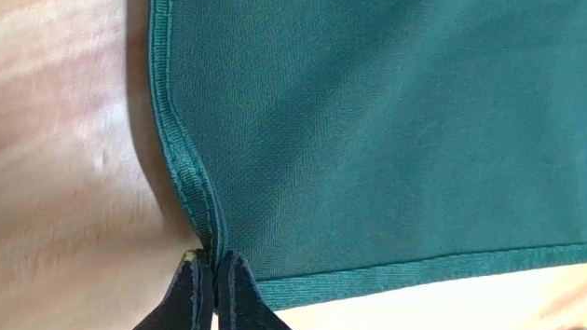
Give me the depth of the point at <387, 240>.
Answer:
about 18.8 cm
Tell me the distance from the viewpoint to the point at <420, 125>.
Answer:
about 18.5 cm
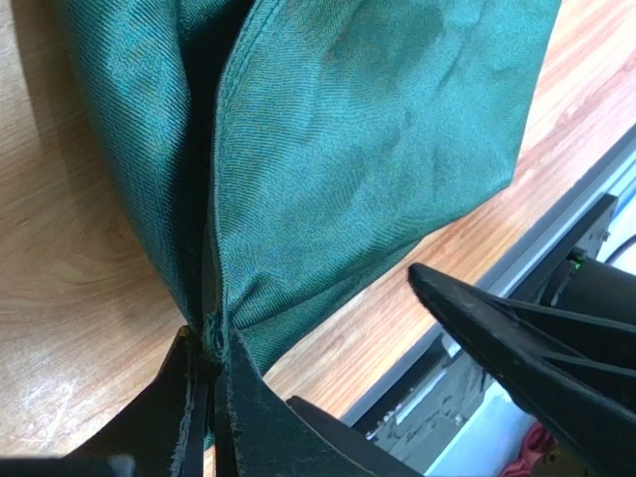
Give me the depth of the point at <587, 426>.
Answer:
about 15.9 cm
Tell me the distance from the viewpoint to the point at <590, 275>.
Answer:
about 48.0 cm
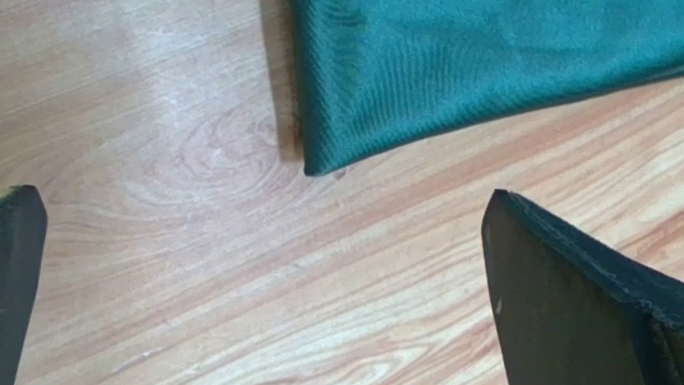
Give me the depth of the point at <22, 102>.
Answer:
about 21.0 cm
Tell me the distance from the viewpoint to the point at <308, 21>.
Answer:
about 24.0 cm
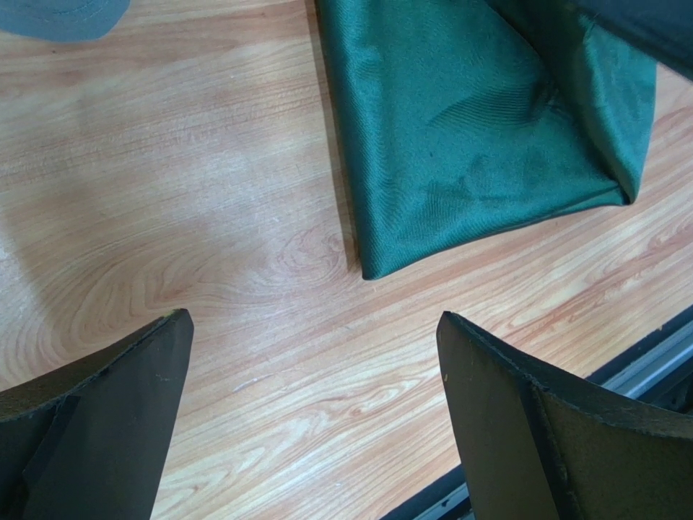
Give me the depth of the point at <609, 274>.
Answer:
about 34.8 cm
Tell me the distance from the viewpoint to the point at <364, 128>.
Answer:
about 21.9 cm
